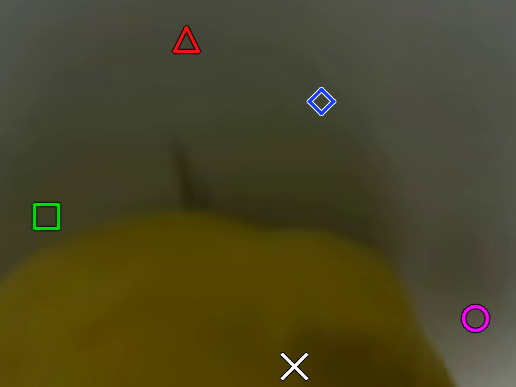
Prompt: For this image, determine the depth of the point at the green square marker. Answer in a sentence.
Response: It's roughly 123 mm from the lens.

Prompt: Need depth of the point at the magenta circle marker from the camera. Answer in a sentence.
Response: The point at the magenta circle marker sits about 132 mm away.

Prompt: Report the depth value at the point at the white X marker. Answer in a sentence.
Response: Its depth is about 105 mm.

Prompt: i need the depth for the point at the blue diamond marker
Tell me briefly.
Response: Somewhere near 118 mm.

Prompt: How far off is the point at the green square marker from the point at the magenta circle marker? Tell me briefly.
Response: Around 50 mm.

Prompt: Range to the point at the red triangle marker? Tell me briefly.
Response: About 113 mm from the camera.

